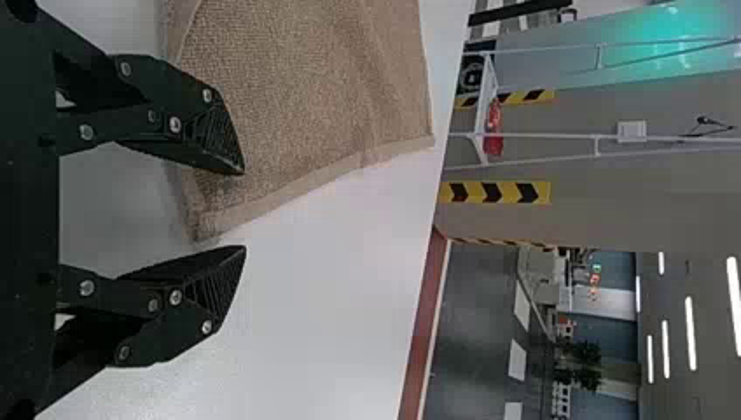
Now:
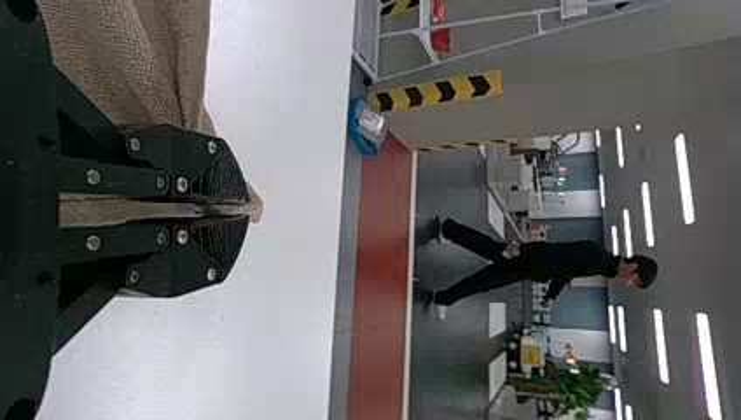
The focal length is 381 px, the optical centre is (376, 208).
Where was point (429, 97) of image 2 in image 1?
[474, 195]
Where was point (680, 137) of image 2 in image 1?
[732, 259]
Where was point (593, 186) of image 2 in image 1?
[628, 286]
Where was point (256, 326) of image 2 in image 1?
out of view
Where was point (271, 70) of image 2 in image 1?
[354, 307]
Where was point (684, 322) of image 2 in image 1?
out of view
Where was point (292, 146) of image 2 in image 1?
[361, 383]
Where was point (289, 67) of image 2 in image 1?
[371, 293]
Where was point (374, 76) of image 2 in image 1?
hidden
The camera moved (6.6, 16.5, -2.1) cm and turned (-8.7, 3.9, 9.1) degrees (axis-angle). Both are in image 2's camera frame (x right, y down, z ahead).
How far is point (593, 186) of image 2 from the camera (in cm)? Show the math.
Same point in image 1: (628, 286)
Lens distortion: small
Without the rotation = (628, 286) rotated by (8.7, -3.9, -9.1) degrees = (594, 189)
Disparity in y = 189 − 186 = 3 px, too small to triangulate
Estimated depth ≈ 1204.4 cm
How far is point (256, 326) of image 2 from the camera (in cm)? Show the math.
Same point in image 1: out of view, so can't triangulate
Estimated depth ≈ 31.4 cm
